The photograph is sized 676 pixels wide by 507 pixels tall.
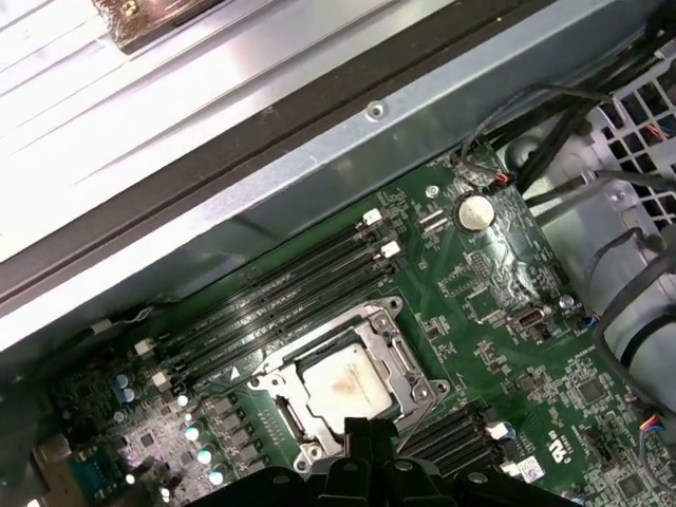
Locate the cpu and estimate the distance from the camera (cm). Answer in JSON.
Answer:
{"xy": [338, 382], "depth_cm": 23.8}

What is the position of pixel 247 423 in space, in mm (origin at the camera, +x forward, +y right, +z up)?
(247, -54, -97)

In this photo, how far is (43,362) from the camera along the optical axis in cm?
20.0

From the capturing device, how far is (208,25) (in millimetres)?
277

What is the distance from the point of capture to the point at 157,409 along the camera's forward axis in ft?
0.817

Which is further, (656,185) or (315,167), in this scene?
(656,185)

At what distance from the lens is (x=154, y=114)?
0.276 metres

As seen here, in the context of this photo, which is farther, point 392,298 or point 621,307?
point 392,298

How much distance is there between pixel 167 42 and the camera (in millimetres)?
277

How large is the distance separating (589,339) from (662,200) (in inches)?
3.46

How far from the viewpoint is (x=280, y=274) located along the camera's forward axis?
24.5cm

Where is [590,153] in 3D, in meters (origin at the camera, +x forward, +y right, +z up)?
(0.262, 0.160, 0.067)

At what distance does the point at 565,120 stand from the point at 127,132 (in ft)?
0.917

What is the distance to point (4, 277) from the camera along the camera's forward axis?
100 millimetres

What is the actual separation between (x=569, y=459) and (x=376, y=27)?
0.959 feet

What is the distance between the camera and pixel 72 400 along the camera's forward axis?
0.250m

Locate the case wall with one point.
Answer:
(318, 180)

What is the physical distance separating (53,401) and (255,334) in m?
0.129

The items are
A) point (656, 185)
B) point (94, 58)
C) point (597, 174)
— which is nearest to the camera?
point (656, 185)
